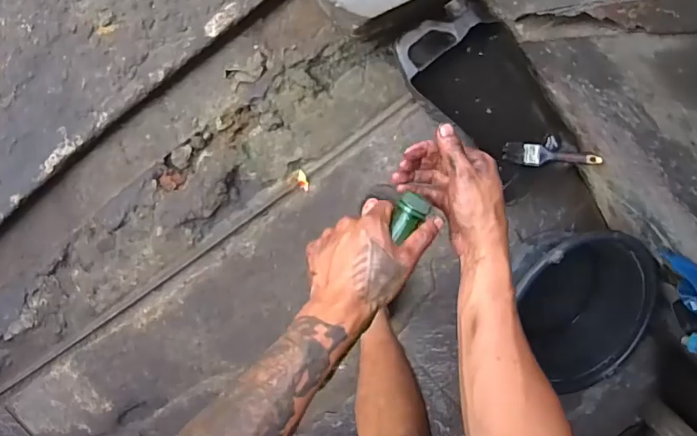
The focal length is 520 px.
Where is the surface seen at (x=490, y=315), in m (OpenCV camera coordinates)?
(0.116, 0.084, 0.411)

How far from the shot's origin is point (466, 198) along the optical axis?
1.438 feet

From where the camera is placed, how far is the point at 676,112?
46.3 cm

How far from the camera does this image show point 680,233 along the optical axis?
631 mm

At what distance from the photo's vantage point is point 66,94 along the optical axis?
2.743 feet

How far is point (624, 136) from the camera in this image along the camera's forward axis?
62.8 centimetres

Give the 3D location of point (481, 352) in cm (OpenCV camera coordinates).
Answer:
(10.7, 11.3, 40.4)

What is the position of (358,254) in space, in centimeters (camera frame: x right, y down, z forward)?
(0.9, 3.1, 43.4)

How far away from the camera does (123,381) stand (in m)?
0.96

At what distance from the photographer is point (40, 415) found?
977 mm

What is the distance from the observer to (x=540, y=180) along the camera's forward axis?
86.0 cm

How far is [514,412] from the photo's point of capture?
367 mm
